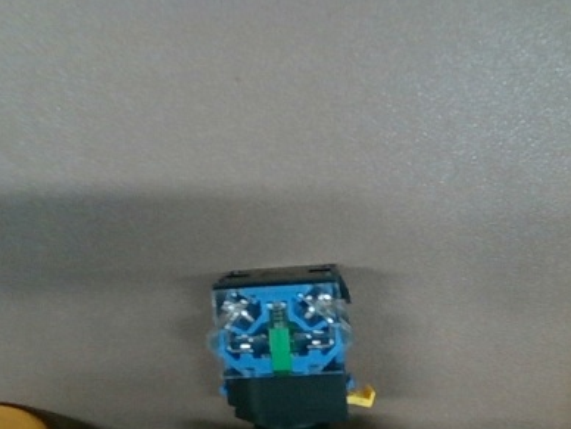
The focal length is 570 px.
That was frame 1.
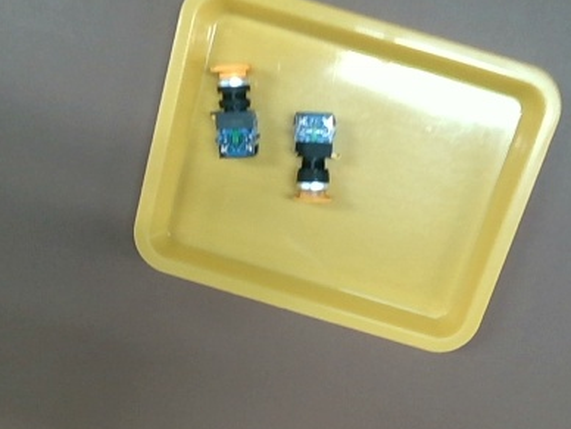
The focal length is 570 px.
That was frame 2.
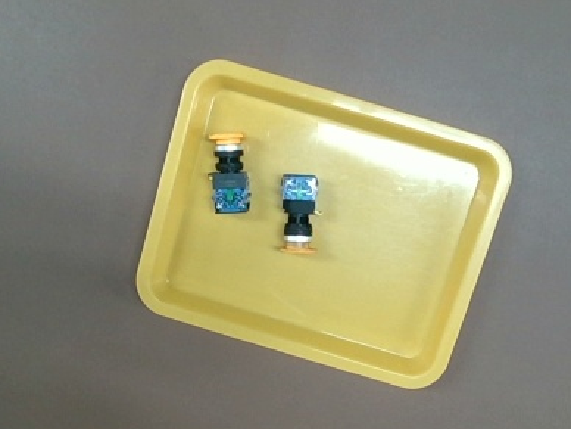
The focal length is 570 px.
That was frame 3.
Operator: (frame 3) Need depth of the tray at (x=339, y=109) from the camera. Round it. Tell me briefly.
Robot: The camera is 56 cm from the tray at (x=339, y=109).
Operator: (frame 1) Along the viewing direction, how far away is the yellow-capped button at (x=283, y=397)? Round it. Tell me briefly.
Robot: I'd estimate 14 cm.
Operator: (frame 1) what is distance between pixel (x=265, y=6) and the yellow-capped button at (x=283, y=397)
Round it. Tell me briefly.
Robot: 11 cm or so.
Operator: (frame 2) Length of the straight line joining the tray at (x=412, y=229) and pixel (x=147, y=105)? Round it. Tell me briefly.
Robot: The distance is about 27 cm.
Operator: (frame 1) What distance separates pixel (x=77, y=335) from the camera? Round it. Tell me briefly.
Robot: Somewhere near 17 cm.
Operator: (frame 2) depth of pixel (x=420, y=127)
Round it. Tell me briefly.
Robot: It's 52 cm away.
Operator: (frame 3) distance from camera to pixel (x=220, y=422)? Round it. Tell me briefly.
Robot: Approximately 62 cm.
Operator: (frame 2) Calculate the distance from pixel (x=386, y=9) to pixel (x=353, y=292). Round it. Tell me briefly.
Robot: The distance is about 26 cm.
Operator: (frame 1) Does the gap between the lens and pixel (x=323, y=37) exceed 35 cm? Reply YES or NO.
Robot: NO
